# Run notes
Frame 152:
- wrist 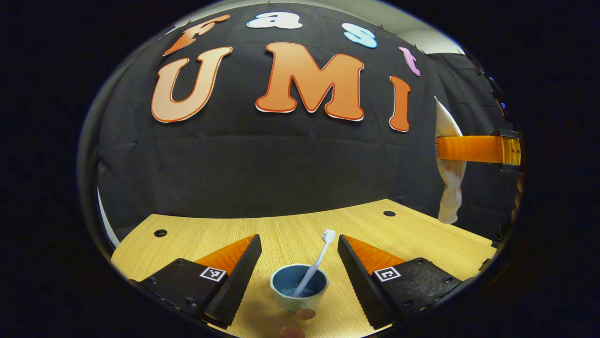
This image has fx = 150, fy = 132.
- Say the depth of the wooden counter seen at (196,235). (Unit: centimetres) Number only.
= 35.1
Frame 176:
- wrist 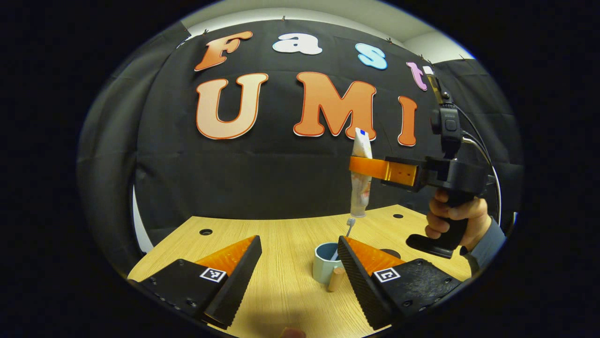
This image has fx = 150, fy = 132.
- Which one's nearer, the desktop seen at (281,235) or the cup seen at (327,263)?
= cup
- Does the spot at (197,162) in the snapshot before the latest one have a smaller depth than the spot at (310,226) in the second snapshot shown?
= Yep.
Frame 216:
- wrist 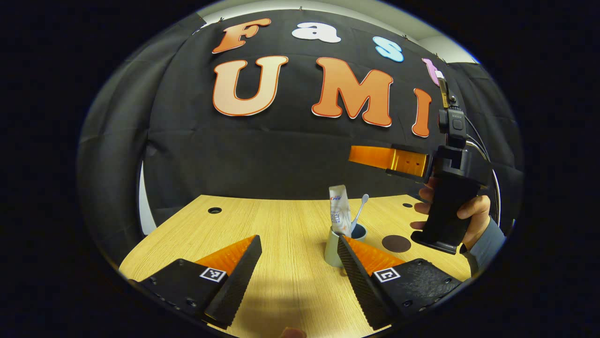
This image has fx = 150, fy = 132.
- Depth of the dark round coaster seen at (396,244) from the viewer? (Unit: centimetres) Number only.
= 32.5
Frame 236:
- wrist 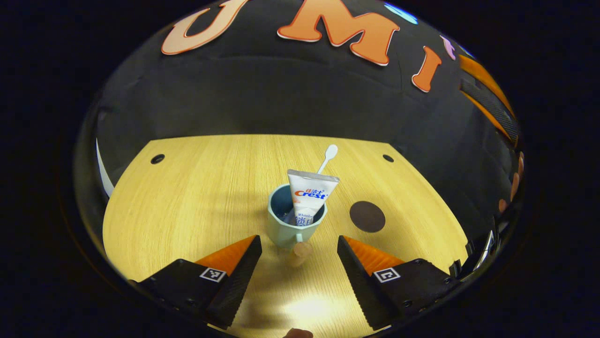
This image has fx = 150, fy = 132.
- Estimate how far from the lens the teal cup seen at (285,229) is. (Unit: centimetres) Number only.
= 16.6
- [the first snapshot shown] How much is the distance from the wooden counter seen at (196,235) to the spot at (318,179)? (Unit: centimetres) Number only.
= 47.0
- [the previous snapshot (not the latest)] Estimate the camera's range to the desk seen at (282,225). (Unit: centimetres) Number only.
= 45.4
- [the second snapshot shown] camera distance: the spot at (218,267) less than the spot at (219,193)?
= Yep.
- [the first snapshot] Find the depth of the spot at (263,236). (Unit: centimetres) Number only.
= 40.6
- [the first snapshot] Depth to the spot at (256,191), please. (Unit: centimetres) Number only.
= 47.8
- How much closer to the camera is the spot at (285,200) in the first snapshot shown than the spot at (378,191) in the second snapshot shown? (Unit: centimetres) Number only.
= 19.2
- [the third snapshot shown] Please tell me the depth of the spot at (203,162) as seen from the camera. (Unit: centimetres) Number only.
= 54.7
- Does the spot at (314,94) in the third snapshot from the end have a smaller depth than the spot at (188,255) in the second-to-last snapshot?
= Nope.
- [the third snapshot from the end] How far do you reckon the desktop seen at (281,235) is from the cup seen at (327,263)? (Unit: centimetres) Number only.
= 29.6
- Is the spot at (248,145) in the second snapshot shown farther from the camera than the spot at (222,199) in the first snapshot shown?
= Yep.
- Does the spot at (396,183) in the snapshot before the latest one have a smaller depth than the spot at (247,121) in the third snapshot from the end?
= Nope.
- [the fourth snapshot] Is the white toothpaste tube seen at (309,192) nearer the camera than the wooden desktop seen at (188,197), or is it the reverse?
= white toothpaste tube
